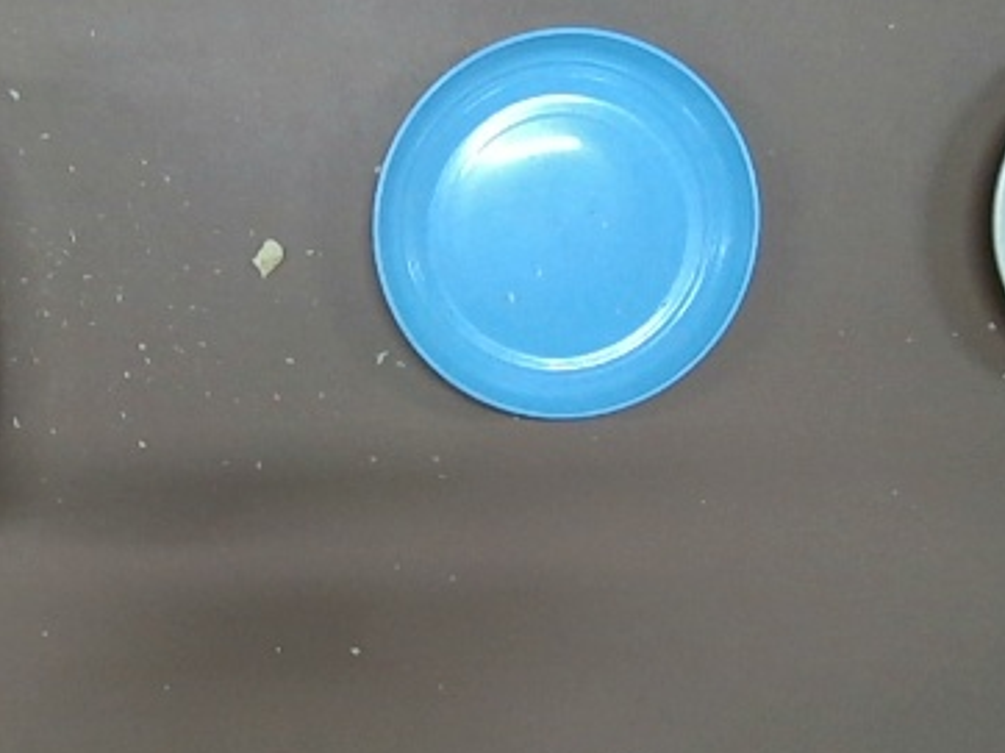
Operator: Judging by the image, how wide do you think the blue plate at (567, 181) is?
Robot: 196 mm
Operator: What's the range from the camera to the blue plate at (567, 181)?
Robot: 560 mm
